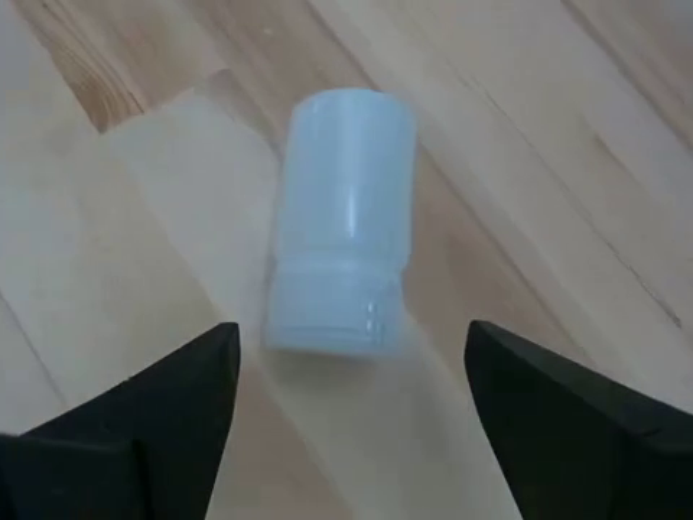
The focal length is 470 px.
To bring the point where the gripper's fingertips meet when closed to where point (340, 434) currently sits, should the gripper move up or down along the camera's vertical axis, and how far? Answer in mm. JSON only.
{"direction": "down", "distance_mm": 27}

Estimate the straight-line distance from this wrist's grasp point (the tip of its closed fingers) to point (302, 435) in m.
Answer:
0.032

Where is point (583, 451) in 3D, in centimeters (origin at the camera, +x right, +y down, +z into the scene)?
(3.4, 2.8, 7.0)

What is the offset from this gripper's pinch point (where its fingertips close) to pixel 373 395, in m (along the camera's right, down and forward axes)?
(0.005, 0.017, 0.018)

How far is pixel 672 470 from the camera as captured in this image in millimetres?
56

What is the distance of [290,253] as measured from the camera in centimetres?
11.3

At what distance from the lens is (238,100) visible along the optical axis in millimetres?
141

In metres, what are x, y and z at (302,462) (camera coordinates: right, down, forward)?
(-0.012, 0.052, 0.120)

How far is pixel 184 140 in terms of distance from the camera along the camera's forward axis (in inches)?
5.33

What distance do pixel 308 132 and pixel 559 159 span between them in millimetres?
86

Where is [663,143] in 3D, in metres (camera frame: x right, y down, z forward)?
(0.104, -0.038, 0.162)

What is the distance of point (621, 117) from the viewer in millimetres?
162

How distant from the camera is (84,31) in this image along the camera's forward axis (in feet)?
0.455

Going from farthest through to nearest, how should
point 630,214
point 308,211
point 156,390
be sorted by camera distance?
1. point 630,214
2. point 308,211
3. point 156,390

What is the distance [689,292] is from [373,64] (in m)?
0.120

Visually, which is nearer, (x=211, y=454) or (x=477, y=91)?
(x=211, y=454)

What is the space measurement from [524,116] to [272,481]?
0.134 metres

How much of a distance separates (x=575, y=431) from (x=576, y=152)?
0.111 m

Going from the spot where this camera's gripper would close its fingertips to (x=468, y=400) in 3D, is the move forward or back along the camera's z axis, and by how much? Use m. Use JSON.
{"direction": "forward", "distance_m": 0.021}

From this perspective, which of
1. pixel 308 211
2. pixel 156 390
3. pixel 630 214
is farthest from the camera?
pixel 630 214

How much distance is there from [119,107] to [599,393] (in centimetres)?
13.9

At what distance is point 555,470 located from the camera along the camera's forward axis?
0.252 ft

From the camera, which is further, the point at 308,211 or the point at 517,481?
the point at 308,211

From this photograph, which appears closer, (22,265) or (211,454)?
(211,454)

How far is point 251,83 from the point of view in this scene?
14.3cm

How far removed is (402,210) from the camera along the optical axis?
11.7 cm

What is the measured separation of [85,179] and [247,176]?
0.151 ft
